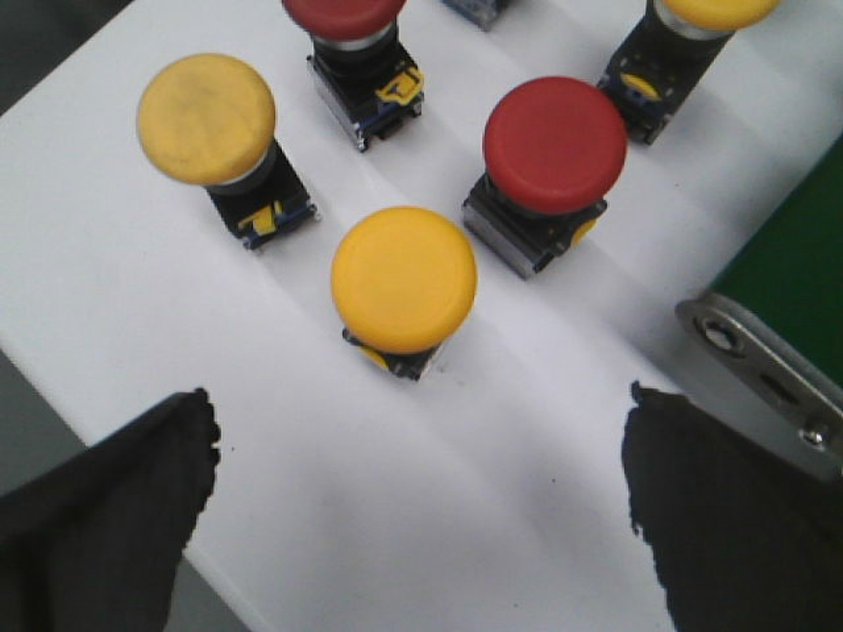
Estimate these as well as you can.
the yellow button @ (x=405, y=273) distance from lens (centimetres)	16.5
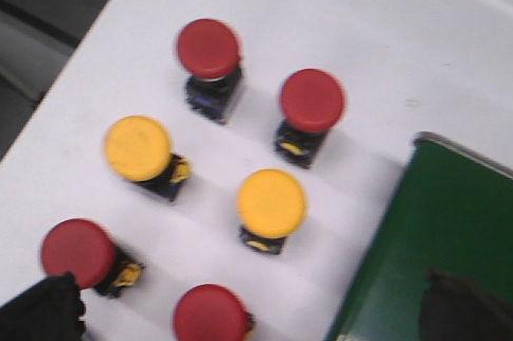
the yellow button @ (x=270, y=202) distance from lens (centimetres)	27.7
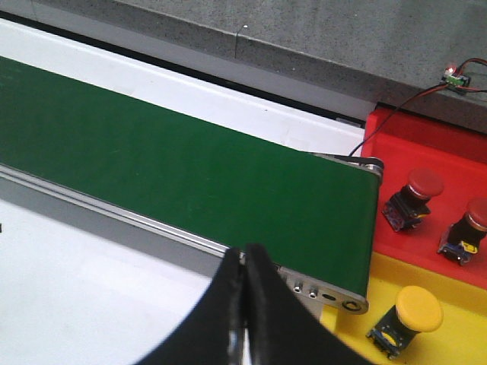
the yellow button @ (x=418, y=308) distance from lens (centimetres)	30.8
